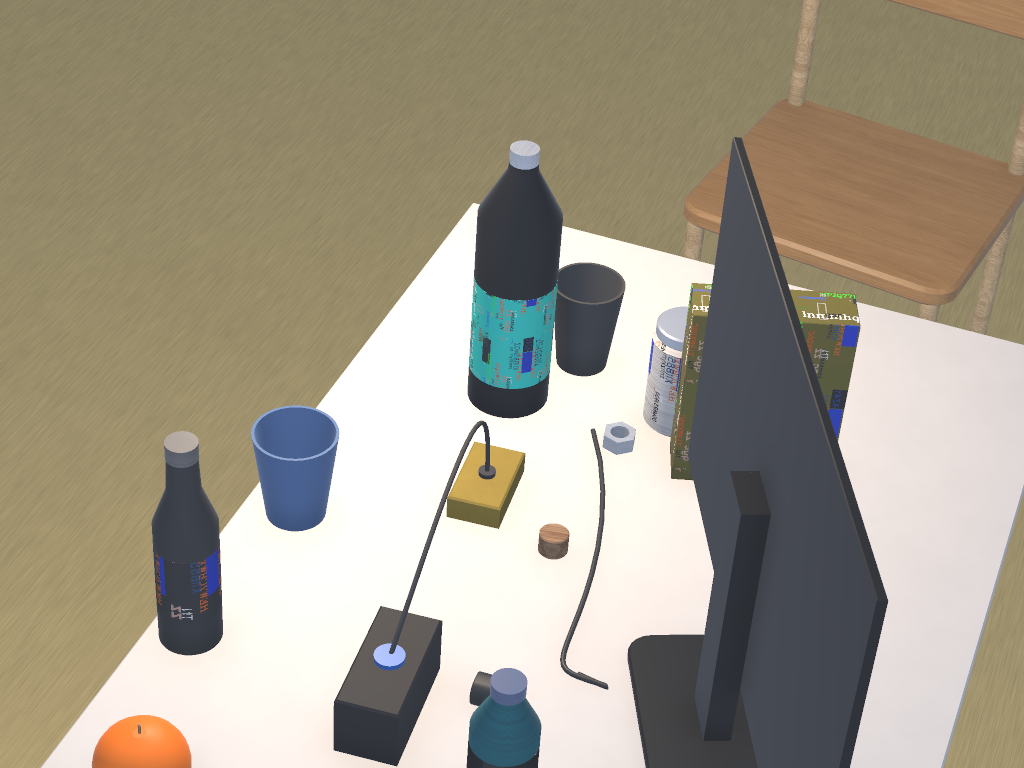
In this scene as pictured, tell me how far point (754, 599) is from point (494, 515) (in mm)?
392

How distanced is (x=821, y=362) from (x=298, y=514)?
0.541m

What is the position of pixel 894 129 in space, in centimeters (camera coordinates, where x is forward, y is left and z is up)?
(336.2, -62.1, 41.3)

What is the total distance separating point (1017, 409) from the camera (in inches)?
90.22

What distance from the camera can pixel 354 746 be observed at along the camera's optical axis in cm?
182.3

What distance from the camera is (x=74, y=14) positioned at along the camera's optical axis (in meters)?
4.471

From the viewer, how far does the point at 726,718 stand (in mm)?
1842

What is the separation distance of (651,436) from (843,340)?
0.266m

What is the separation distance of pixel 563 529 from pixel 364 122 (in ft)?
7.408

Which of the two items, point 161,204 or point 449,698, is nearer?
point 449,698

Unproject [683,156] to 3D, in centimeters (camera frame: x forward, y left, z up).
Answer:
(414.7, -34.4, 45.6)

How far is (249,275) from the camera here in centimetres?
373.1

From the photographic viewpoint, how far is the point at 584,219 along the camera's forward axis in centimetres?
394.2

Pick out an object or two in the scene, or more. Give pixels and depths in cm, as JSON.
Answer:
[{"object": "nut", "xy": [619, 438], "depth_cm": 218.3}]

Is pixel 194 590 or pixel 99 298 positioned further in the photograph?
pixel 99 298

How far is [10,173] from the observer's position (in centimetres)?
395.4

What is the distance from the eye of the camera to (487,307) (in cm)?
215.1

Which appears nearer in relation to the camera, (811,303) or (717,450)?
(717,450)
